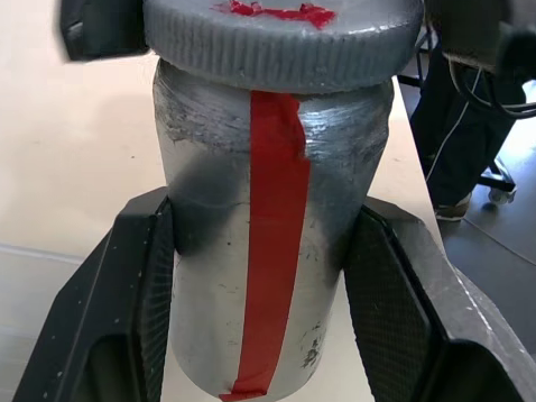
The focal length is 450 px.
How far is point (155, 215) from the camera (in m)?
0.08
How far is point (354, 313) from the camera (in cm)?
8.6
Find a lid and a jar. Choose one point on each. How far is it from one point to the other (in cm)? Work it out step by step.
Lid: at (283, 17), depth ≈ 6.2 cm
Jar: at (266, 241), depth ≈ 7.6 cm
Difference in the image plane ≈ 3.4 cm
Depth difference = 7.6 - 6.2 = 1.4 cm
Distance = √(difference in the image plane² + depth difference²) = √(3.4² + 1.4²) = 3.7 cm
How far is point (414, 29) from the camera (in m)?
0.07
